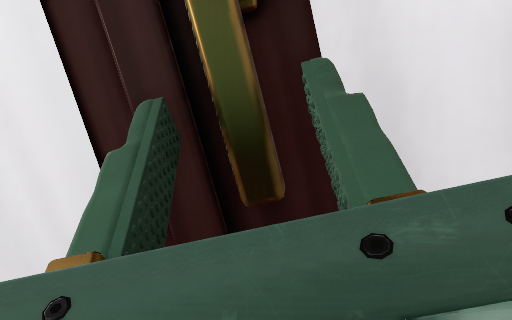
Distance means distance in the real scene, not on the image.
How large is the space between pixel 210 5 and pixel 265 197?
72mm

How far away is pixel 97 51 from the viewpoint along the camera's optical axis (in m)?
0.20

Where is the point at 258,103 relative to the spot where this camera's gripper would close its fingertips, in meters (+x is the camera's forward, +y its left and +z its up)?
(-0.003, -0.008, -0.001)

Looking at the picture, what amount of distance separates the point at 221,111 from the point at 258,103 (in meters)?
0.01

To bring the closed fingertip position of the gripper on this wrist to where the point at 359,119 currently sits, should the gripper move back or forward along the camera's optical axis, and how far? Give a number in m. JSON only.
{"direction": "back", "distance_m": 0.045}

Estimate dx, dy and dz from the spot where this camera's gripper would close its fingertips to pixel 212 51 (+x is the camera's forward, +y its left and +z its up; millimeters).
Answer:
(-8, 9, 17)

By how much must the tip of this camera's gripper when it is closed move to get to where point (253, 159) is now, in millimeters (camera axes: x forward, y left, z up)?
(1, -6, -21)

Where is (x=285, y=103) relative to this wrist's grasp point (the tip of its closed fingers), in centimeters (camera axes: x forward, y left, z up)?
(4.7, -2.1, 0.6)

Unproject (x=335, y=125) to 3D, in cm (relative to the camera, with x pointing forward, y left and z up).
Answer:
(10.8, -2.1, 0.9)

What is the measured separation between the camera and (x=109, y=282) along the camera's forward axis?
0.218 feet

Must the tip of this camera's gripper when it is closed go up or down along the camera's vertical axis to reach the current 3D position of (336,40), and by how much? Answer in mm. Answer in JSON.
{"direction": "up", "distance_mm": 33}

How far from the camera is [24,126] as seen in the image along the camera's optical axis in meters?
0.20

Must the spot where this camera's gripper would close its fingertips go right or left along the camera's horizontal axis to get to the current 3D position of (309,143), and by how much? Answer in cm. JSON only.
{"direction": "right", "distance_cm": 3.3}

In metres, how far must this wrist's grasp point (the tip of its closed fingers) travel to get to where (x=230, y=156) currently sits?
0.02

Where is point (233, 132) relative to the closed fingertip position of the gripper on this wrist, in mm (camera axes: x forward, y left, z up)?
(-1, 2, -11)

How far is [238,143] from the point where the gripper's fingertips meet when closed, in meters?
0.01

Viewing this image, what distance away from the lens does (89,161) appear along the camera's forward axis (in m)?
0.21

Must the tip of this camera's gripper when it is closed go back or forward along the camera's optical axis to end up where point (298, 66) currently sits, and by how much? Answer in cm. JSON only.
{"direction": "forward", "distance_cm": 4.3}

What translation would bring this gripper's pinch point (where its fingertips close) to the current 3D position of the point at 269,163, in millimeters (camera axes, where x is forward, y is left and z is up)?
(2, -12, -22)

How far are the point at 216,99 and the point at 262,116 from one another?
0.058 feet
